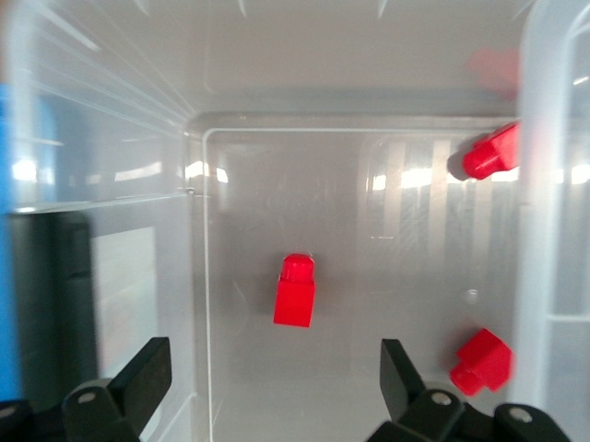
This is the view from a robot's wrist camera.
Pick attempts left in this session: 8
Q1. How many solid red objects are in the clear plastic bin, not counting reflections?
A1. Three

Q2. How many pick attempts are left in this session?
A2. There are 8 pick attempts left.

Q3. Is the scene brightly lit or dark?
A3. Brightly lit

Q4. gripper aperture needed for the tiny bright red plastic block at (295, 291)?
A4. ~31 millimetres

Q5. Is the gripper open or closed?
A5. Open

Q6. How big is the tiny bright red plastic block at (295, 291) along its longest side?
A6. ~60 millimetres

